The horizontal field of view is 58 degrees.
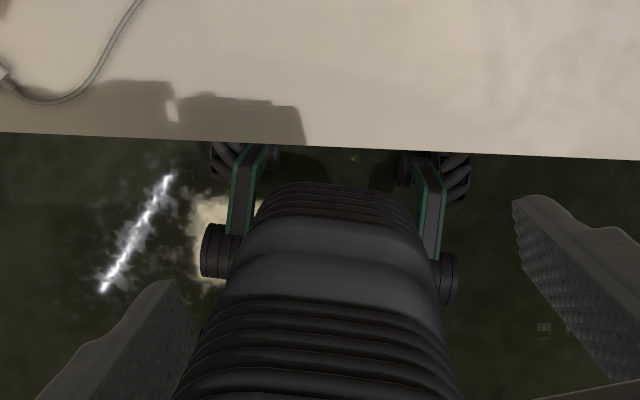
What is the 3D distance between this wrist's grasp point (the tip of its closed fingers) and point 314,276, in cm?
44.1

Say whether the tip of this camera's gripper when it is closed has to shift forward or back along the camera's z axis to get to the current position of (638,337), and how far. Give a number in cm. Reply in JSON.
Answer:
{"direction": "back", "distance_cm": 8.4}

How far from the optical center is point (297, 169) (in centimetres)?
114.9

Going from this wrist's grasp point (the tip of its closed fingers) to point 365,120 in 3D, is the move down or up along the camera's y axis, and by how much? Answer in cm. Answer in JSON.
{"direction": "up", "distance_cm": 7.2}

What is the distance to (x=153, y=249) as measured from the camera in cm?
120.6

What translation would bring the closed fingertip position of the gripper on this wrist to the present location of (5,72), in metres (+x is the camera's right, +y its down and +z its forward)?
(-0.196, -0.100, 0.159)

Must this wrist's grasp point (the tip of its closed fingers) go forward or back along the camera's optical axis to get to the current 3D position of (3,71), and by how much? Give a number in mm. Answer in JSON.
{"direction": "forward", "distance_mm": 159}

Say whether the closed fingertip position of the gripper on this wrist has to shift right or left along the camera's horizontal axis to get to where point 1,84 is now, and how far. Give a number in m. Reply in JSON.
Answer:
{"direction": "left", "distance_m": 0.200}

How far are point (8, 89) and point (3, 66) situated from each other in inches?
0.54

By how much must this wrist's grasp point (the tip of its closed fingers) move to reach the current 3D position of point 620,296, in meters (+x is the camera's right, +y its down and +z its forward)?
(0.048, -0.006, -0.076)

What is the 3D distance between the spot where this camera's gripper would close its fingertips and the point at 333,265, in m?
0.44

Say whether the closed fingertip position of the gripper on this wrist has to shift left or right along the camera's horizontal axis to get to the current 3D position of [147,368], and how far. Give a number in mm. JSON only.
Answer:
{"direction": "left", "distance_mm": 54}

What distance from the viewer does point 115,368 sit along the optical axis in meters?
0.14

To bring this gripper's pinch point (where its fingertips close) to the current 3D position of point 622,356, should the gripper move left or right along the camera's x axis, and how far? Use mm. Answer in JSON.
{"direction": "right", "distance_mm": 49}

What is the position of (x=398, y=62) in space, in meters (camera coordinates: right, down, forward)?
(0.046, -0.081, 0.341)

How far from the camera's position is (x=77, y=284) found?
123.4 cm

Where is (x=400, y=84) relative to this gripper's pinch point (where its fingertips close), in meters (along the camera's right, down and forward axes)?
(0.039, -0.093, 0.160)

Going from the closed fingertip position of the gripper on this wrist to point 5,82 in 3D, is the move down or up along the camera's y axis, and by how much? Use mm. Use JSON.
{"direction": "up", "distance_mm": 94}
